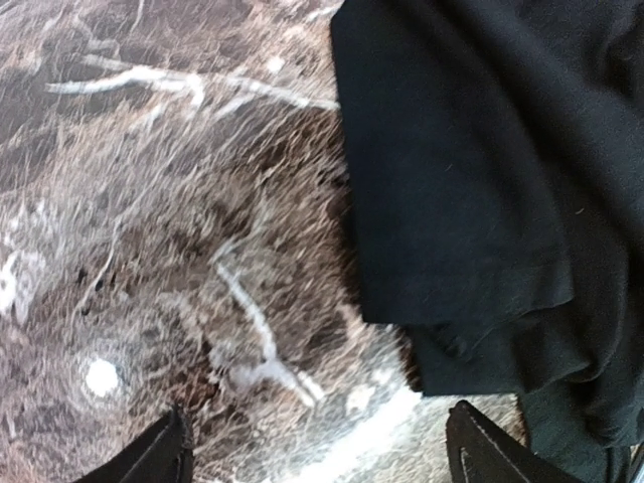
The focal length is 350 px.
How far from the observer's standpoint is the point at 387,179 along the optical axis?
142 millimetres

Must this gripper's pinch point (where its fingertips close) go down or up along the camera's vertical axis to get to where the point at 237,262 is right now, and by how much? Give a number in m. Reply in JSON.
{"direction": "up", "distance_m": 0.046}

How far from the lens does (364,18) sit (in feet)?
0.49

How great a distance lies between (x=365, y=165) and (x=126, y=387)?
0.14 meters

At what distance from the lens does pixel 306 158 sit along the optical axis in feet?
0.49

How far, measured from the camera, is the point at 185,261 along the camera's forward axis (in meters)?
0.13

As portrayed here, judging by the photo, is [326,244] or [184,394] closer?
[184,394]

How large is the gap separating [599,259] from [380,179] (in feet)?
0.35

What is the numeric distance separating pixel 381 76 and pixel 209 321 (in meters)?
0.13

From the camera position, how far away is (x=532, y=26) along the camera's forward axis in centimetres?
10.3

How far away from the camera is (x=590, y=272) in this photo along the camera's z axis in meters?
0.12

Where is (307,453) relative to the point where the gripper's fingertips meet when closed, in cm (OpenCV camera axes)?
(-0.5, 3.7, 3.8)

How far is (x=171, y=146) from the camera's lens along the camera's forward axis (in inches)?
5.25

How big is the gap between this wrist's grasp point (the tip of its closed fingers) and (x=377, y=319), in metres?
0.06

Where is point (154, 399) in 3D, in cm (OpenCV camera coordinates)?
(-6.3, 6.2, 11.7)

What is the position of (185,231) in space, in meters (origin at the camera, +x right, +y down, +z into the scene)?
(-0.051, -0.004, 0.131)

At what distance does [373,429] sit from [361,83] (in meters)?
0.16

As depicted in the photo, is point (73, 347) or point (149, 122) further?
point (149, 122)

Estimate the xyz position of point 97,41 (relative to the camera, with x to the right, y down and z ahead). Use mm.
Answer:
(-108, -100, 129)

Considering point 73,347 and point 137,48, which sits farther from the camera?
point 137,48

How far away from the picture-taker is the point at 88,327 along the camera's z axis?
0.11 metres

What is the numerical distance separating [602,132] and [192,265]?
174mm

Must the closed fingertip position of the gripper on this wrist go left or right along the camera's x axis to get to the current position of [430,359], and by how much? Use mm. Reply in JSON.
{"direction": "right", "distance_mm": 51}

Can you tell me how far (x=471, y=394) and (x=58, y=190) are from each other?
21.3 cm

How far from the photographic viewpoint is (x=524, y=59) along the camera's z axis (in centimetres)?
10.8
